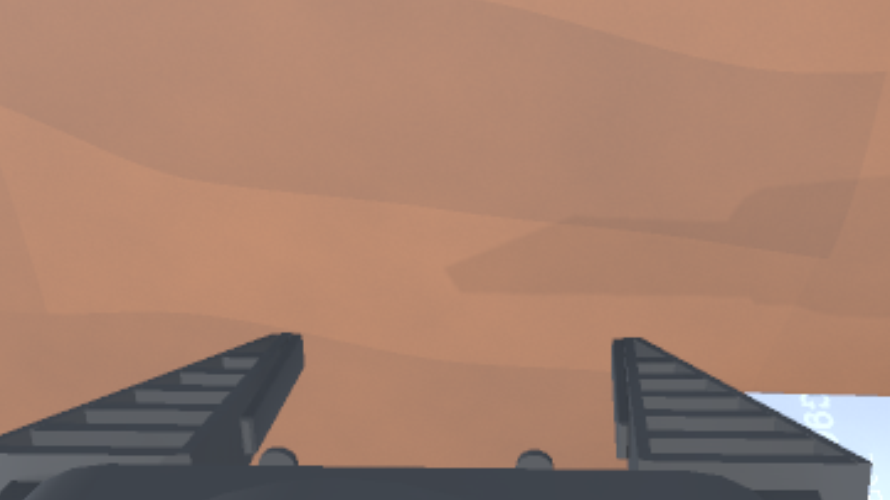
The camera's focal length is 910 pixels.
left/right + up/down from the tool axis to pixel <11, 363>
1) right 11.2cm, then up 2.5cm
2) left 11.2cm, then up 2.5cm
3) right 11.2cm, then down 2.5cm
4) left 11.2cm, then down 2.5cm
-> 4)
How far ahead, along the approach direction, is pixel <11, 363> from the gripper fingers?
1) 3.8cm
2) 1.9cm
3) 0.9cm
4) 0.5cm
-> 1)
